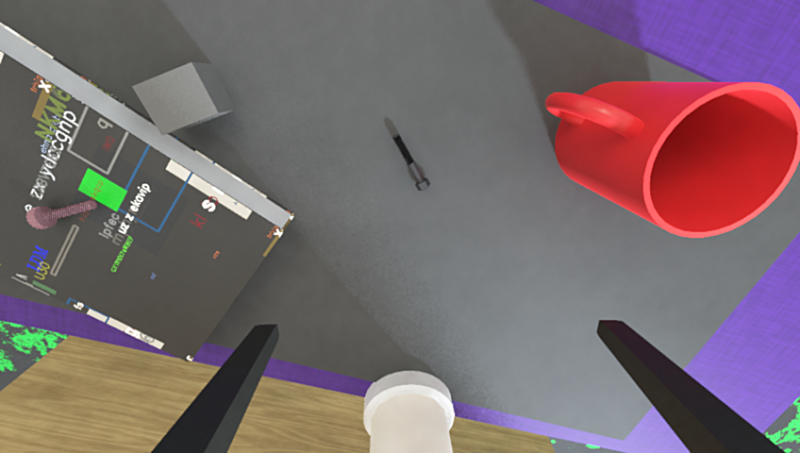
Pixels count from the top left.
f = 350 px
Q: how much left or right till im lined up with the book at column 144, row 218
(in cm)
A: Left by 18.5 centimetres.
Q: Work out how far the gripper fingertips are from the block at column 184, row 97. (in cm)
A: 21.7 centimetres.
Q: What is the up/down distance the TCP must travel in the tool frame to align with the mug at column 696, row 159? (in cm)
A: Up by 2.2 centimetres.
Q: Current distance from fingertips to the bolt at column 411, row 164? (in cm)
A: 17.8 centimetres.
Q: How far laterally do the gripper fingers have to travel to be aligned with the bolt at column 51, row 216? (in cm)
A: Left by 23.6 centimetres.
